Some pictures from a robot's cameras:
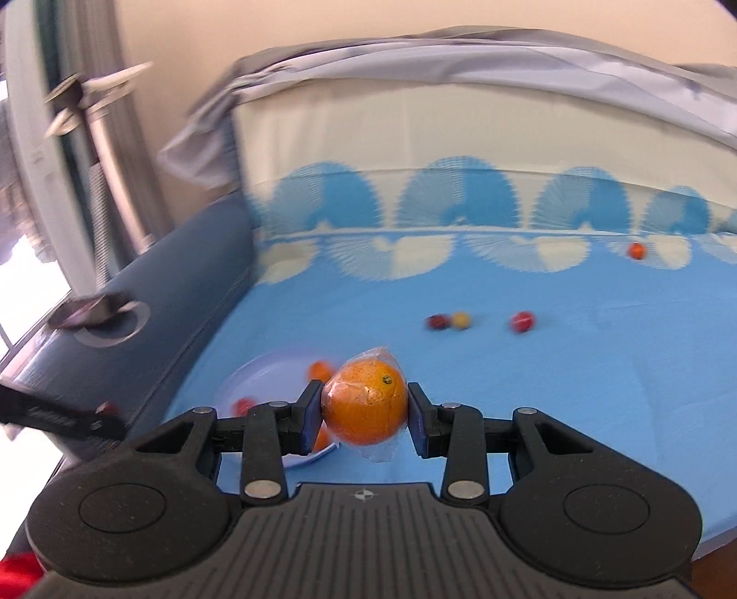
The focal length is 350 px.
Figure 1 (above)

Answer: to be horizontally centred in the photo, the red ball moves left.
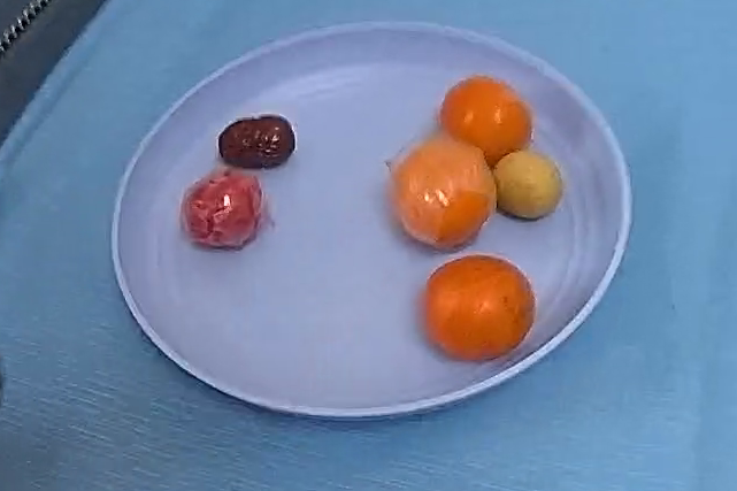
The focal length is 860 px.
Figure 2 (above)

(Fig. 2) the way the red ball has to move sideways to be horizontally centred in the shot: right.
